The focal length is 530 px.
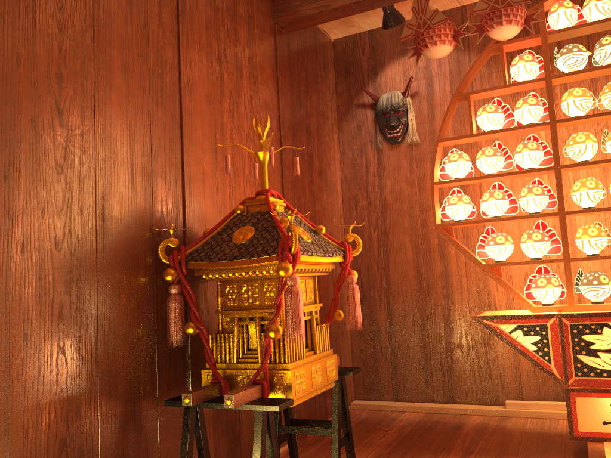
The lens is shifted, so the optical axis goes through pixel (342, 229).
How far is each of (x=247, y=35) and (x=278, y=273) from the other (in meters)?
1.53

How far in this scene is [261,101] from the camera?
2771 mm

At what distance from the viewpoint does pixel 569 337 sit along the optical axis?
2.32 meters

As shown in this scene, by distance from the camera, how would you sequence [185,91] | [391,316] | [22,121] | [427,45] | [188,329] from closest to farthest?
1. [22,121]
2. [188,329]
3. [185,91]
4. [427,45]
5. [391,316]

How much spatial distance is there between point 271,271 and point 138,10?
3.68ft

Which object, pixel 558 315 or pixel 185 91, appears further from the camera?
pixel 558 315

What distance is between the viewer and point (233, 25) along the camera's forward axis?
2.59m

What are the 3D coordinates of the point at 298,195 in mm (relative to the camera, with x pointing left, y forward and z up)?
(253, 3048, 191)

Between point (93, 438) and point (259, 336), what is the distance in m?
0.60

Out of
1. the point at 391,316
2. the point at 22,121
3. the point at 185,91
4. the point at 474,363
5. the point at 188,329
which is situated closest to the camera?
the point at 22,121

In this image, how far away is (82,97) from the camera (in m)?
1.73

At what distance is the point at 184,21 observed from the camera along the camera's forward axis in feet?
7.32

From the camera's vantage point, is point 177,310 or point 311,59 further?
point 311,59

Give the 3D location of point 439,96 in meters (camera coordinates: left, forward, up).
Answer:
(-0.63, 3.40, 0.86)

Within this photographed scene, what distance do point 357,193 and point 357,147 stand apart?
12.5 inches

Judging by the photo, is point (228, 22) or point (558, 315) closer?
point (558, 315)

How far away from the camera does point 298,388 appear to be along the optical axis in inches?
72.1

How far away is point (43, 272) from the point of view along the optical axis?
5.07 ft

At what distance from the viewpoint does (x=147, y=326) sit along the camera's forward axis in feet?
6.21

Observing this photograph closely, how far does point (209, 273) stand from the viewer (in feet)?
6.43

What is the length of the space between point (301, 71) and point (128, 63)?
1461mm

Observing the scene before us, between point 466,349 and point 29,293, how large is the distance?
2.46 meters

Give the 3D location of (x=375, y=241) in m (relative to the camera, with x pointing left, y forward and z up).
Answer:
(-0.22, 3.52, -0.09)
